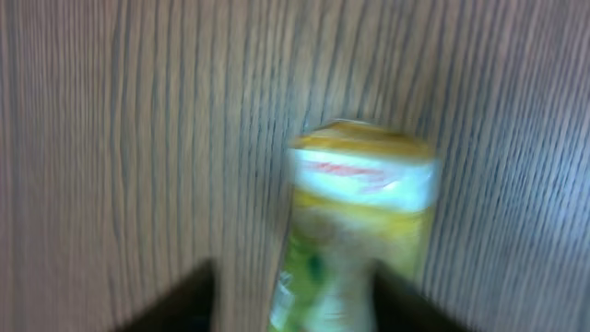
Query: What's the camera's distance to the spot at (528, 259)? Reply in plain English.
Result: The camera is 15.5 centimetres from the spot at (528, 259).
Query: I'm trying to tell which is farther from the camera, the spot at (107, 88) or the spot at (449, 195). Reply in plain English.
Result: The more distant is the spot at (107, 88).
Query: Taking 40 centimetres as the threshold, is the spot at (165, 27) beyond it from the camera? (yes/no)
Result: No.
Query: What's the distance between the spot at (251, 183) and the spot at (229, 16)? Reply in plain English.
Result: I'd say 9.8 centimetres.
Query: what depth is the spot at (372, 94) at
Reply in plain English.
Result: 16.1 centimetres from the camera.
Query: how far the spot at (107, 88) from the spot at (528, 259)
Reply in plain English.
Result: approx 26.7 centimetres
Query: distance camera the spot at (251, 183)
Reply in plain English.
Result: It's 18.2 centimetres away.
